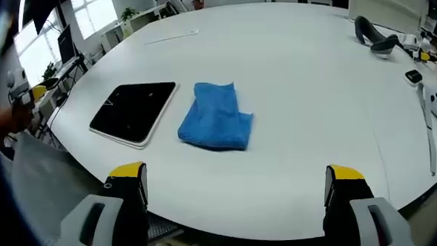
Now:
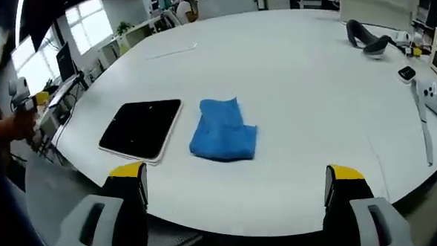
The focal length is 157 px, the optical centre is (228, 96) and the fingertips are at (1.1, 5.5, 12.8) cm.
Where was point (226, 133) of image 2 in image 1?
[220, 120]
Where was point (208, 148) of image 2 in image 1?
[198, 134]
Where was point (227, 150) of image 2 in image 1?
[219, 138]
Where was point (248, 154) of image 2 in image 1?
[240, 144]
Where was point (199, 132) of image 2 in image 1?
[191, 117]
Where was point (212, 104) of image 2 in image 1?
[207, 88]
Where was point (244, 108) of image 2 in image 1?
[241, 95]
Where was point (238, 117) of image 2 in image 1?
[234, 104]
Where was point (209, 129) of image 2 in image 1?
[202, 115]
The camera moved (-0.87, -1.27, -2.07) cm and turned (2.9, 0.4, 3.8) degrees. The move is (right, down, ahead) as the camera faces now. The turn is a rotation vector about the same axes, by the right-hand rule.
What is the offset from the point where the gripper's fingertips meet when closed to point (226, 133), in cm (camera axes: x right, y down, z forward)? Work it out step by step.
In image 1: (220, 120)
Lens distortion: small
Corrected for the turn = (220, 120) rotated by (-2.9, -0.4, -3.8) degrees = (221, 129)
Parallax in x = 221 − 226 = -5 px, too small to triangulate
Estimated depth ≈ 24.4 cm
Right of the camera ≈ -0.2 cm
Down from the camera ≈ 5.9 cm
From the fingertips = (right, down, depth) − fingertips = (-0.2, 5.9, 24.4) − (1.1, 5.5, 12.8) = (-1.3, 0.4, 11.6) cm
Between the fingers? no
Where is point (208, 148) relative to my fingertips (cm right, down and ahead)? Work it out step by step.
In image 1: (198, 134)
Lens distortion: small
Corrected for the turn = (198, 134) rotated by (-2.9, -0.4, -3.8) degrees = (199, 145)
Parallax in x = 199 − 208 = -9 px, too small to triangulate
Estimated depth ≈ 23.1 cm
Right of the camera ≈ -3.1 cm
Down from the camera ≈ 7.9 cm
From the fingertips = (right, down, depth) − fingertips = (-3.1, 7.9, 23.1) − (1.1, 5.5, 12.8) = (-4.2, 2.4, 10.3) cm
Between the fingers? no
